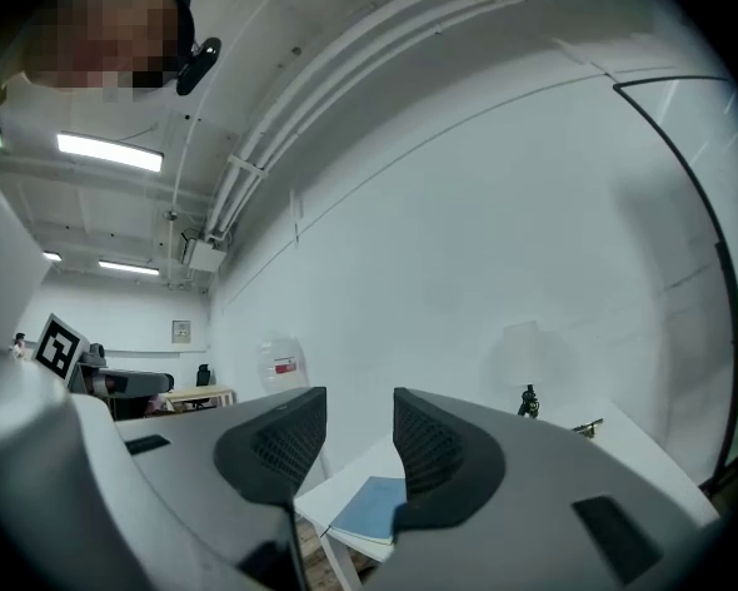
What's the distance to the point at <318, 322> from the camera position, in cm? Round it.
128 centimeters or so.
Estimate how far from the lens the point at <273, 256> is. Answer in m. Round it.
That's 1.86 meters.
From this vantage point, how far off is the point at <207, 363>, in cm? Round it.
Around 385 centimeters.
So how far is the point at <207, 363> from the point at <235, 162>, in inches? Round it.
Around 197 inches.
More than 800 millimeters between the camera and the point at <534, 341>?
No.
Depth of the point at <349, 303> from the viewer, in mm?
I'd estimate 1127 millimeters.
